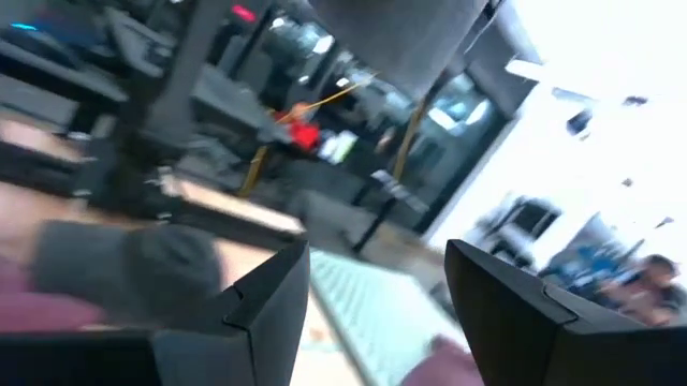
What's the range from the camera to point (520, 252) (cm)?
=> about 329.1 centimeters
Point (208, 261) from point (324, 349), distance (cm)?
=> about 21.7 centimeters
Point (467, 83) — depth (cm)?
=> about 389.4 centimeters
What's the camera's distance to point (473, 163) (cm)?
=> about 420.7 centimeters
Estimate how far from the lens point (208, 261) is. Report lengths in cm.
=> about 46.9 centimeters
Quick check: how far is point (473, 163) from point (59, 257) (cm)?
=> about 428.0 centimeters
